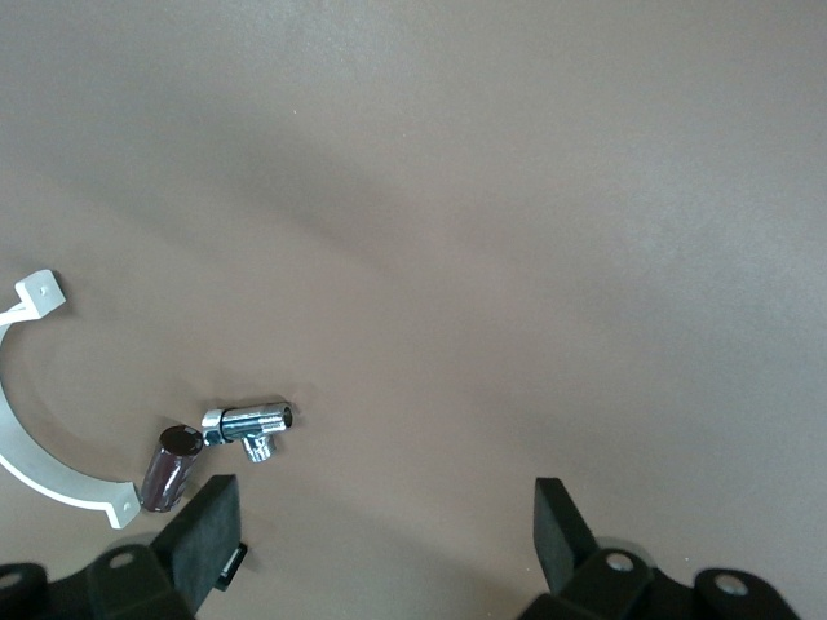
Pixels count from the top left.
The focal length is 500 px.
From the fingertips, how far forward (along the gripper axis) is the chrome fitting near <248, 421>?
17.0 cm

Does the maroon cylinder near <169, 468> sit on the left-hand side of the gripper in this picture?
Yes

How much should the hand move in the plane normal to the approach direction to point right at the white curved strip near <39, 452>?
Left: 28.6 cm, then down: 6.5 cm

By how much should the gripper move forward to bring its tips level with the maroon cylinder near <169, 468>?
17.7 cm

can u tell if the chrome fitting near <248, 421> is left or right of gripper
Left

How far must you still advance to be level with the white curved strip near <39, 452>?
21.9 cm

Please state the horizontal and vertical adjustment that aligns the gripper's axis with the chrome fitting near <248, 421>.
Left: 10.3 cm, then down: 2.4 cm

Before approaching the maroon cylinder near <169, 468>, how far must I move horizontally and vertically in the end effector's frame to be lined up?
Left: 16.2 cm, then down: 6.0 cm

